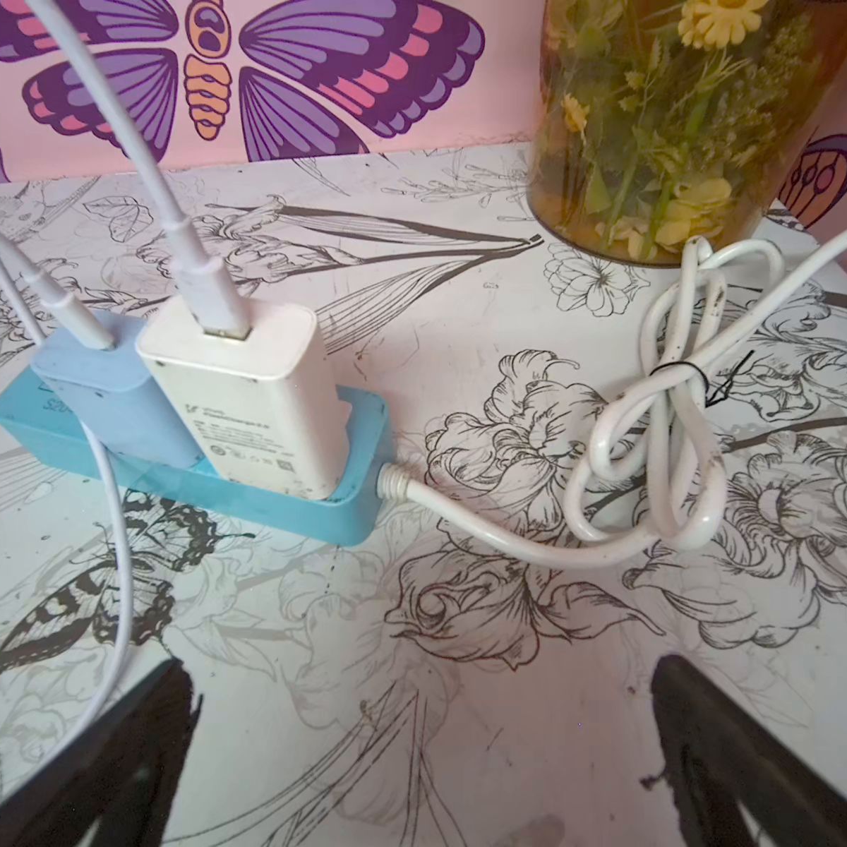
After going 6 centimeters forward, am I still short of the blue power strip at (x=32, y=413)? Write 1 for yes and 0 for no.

1

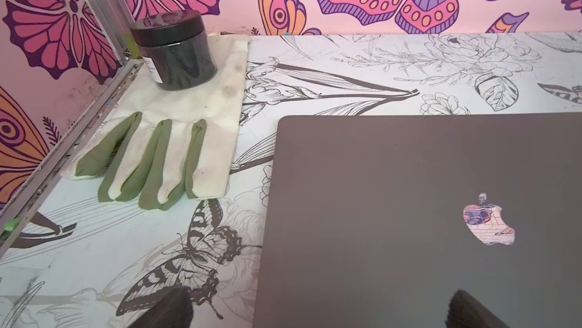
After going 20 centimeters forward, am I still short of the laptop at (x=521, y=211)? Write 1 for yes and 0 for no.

0

